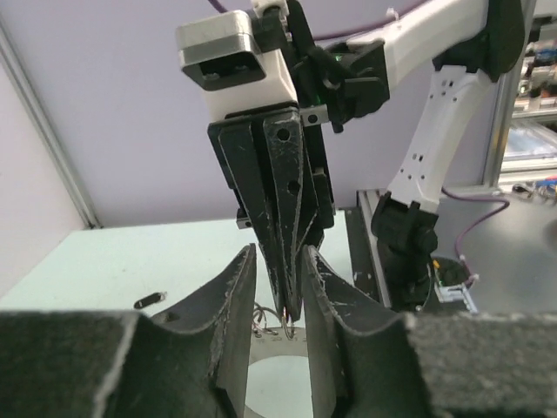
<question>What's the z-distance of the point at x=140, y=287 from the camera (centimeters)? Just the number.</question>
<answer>64.2</answer>
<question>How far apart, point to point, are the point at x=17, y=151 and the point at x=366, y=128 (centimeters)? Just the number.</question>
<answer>77.1</answer>
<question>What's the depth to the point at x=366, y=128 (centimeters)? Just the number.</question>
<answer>76.2</answer>
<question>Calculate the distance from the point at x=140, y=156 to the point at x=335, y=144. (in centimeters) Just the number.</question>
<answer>47.4</answer>
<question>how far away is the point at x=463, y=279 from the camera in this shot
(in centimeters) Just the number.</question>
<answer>54.2</answer>
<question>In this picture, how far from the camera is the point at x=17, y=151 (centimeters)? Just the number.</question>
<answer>73.6</answer>
